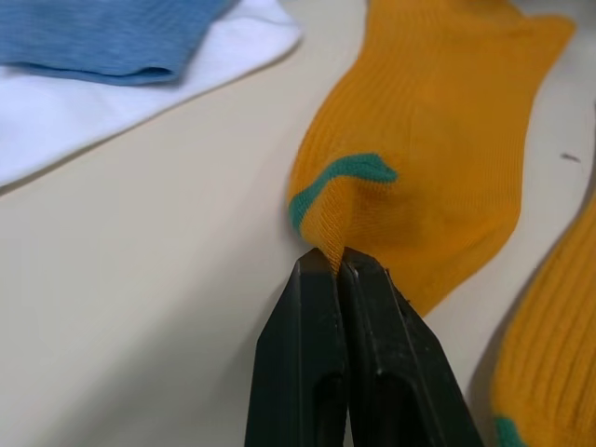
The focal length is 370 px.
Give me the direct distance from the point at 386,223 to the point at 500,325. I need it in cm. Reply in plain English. I'd say 4.4 cm.
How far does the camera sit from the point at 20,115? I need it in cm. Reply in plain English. Looks like 13.1 cm.
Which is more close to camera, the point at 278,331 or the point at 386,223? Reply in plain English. The nearer one is the point at 278,331.
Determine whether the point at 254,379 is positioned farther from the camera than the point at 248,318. no
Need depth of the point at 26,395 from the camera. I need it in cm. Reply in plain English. Roughly 8.9 cm.
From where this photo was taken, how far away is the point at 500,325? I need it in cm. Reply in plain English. The depth is 10.5 cm.
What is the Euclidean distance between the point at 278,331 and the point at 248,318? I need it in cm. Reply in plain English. Best guess: 3.6 cm.
